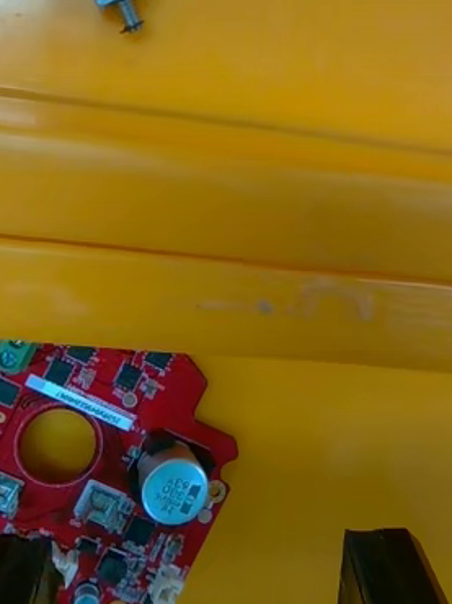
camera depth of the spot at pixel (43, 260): 0.089 m
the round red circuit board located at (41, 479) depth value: 0.160 m
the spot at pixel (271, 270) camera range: 0.095 m
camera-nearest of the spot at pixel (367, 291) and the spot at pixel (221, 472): The spot at pixel (367, 291)
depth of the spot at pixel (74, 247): 0.090 m
